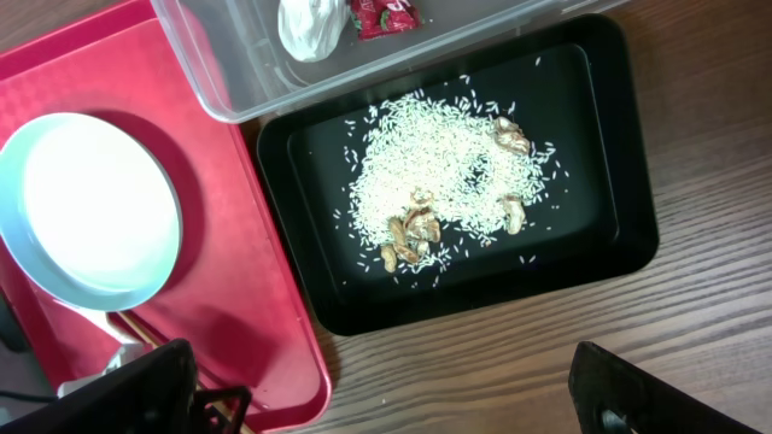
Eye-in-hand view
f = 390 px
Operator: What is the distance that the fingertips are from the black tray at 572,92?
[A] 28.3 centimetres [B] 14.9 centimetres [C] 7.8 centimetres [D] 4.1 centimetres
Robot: [A]
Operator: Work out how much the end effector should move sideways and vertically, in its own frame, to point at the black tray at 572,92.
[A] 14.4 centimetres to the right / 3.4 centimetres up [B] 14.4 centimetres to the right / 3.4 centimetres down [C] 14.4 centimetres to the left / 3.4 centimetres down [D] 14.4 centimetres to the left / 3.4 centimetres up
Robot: [A]
